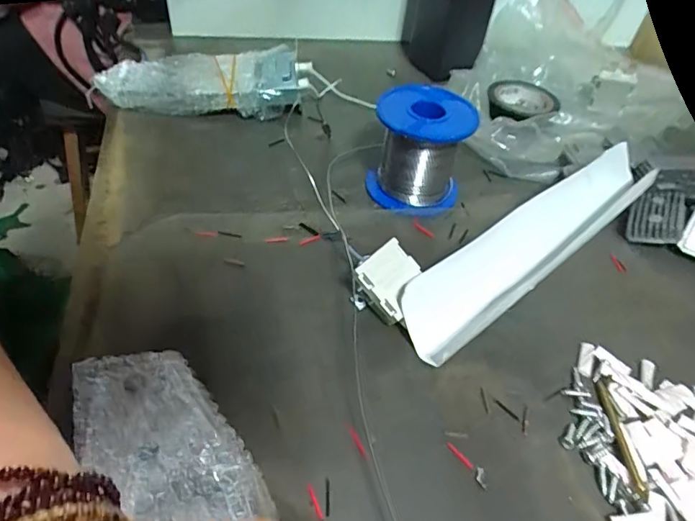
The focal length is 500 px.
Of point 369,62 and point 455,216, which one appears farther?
point 369,62

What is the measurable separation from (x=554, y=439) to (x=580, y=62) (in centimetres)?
41.1

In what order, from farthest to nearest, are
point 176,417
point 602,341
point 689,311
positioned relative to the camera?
point 689,311
point 602,341
point 176,417

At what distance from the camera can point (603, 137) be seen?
0.407m

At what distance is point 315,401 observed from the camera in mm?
240

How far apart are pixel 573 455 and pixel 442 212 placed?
17.2cm

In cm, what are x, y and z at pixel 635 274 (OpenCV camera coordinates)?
(18.8, 0.9, 32.7)

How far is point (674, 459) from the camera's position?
237 mm

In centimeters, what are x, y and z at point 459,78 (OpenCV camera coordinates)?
(9.2, -15.0, 41.1)

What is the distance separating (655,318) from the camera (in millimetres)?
303

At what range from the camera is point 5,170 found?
4.184 feet

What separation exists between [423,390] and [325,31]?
1.760ft

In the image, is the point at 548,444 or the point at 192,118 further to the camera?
the point at 192,118

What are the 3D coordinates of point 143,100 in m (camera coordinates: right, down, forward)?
(-0.154, -0.121, 0.378)

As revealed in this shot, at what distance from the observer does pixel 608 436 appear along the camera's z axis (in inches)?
9.54

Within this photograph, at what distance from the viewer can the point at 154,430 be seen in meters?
0.202

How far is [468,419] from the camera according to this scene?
9.58 inches

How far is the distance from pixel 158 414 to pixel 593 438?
20.1cm

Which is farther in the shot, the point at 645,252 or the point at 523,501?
the point at 645,252

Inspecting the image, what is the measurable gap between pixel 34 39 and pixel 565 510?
81.0cm

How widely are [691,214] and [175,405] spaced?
347 mm

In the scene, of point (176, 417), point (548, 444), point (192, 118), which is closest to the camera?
point (176, 417)

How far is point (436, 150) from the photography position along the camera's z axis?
319 millimetres
